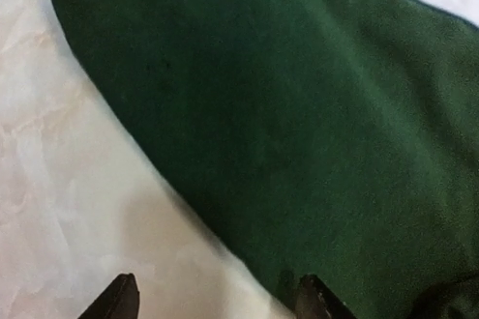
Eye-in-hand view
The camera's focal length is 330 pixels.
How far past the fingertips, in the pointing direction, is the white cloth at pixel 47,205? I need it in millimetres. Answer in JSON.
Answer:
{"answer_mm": 21}
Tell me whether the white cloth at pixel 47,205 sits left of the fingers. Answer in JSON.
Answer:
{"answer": true}
